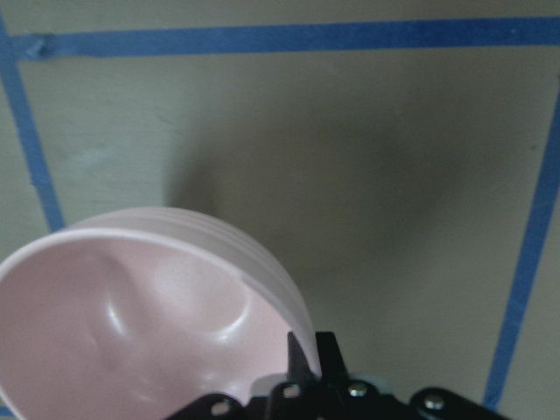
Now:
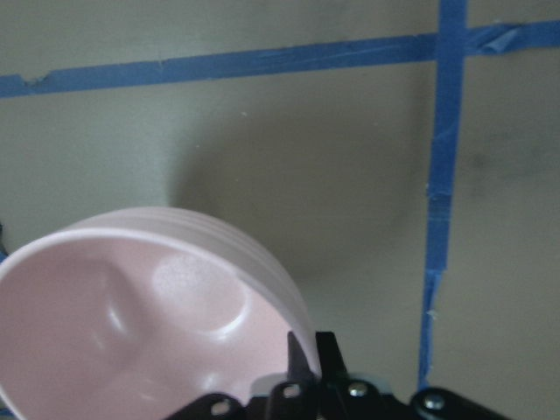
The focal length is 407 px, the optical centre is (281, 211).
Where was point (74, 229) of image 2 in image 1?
moved
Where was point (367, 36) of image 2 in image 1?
out of view
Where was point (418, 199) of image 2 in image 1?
[27, 186]
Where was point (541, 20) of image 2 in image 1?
[65, 34]
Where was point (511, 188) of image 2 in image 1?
[95, 179]
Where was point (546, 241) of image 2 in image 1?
hidden
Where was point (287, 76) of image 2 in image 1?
out of view
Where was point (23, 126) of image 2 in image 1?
out of view
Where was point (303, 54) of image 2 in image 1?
out of view
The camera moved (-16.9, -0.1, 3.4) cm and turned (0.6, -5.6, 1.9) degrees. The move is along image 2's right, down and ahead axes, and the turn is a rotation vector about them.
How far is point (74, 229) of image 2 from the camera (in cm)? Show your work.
Same point in image 1: it moved, so can't triangulate
Depth by eye ~ 12.0 cm
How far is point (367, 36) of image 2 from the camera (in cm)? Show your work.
Same point in image 1: out of view, so can't triangulate
Depth by eye ~ 15.7 cm
